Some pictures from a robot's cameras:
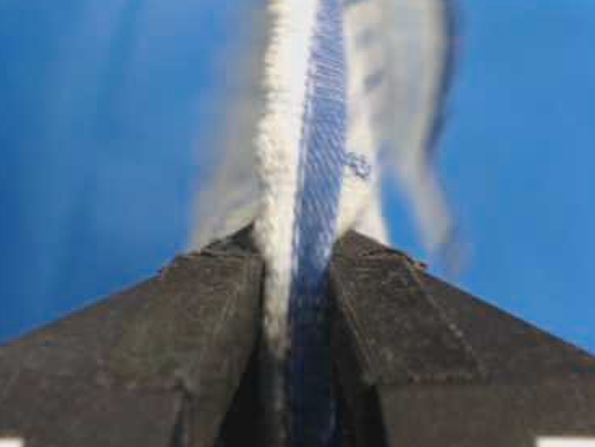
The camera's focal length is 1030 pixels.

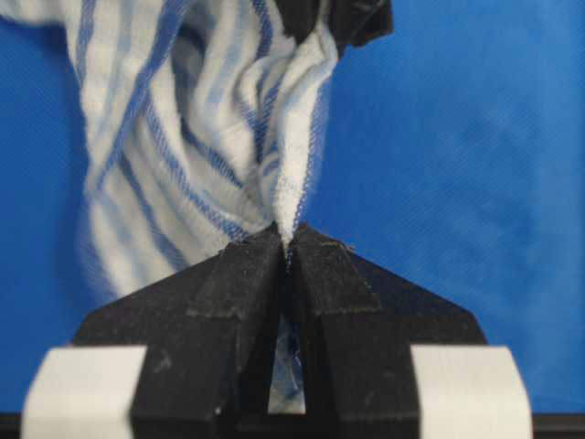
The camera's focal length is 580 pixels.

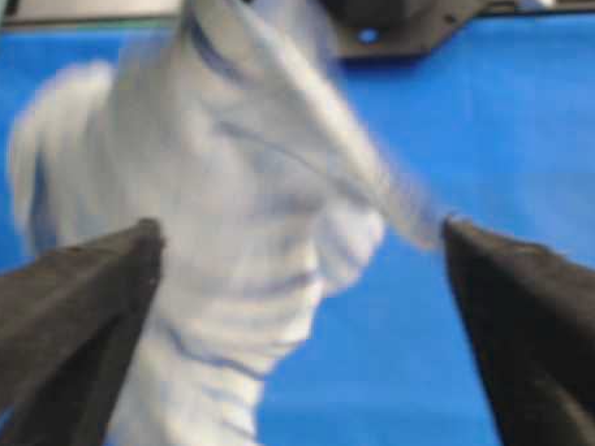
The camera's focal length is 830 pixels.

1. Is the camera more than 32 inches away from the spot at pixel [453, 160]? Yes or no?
No.
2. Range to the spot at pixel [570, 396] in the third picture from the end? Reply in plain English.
Seen from the camera, the spot at pixel [570, 396] in the third picture from the end lies at a depth of 3.5 inches.
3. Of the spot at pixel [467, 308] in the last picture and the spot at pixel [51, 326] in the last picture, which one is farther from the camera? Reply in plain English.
Between the spot at pixel [51, 326] in the last picture and the spot at pixel [467, 308] in the last picture, the greater distance from the camera belongs to the spot at pixel [467, 308] in the last picture.
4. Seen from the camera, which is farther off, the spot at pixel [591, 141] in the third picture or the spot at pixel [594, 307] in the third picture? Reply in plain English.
Comparing the spot at pixel [594, 307] in the third picture and the spot at pixel [591, 141] in the third picture, the more distant object is the spot at pixel [591, 141] in the third picture.
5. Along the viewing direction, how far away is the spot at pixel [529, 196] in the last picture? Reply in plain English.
By my estimate, the spot at pixel [529, 196] in the last picture is 23.5 inches from the camera.
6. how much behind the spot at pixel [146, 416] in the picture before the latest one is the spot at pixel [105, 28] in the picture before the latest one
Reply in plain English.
The additional distance from the camera to the spot at pixel [105, 28] in the picture before the latest one, beyond the spot at pixel [146, 416] in the picture before the latest one, is 4.2 inches.
